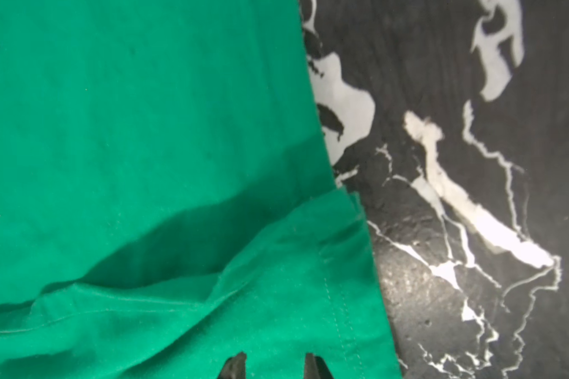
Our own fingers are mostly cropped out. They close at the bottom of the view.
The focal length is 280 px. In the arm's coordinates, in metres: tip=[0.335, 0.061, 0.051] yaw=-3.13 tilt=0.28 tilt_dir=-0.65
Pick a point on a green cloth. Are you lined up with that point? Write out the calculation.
Green cloth: at (122, 227)
Going straight down, the gripper lands at: (294, 306)
Offset right in the image: about -0.088 m
Offset up in the image: about 0.026 m
Image right, in the arm's axes = (cos(yaw), sin(yaw)) = (cos(-3.13), sin(-3.13)) = (-1.000, -0.012)
Image up, in the arm's axes = (-sin(yaw), cos(yaw)) = (0.012, -1.000)
Move = offset right * image right + offset up * image up = -0.088 * (-1.000, -0.012) + 0.026 * (0.012, -1.000) = (0.088, -0.025) m
New position = tip + move = (0.335, 0.061) + (0.088, -0.025) = (0.423, 0.036) m
Length of the move = sqrt(0.088^2 + (-0.025)^2) = 0.091 m
Lined up (within 0.02 m)? 0.091 >= 0.02, so no
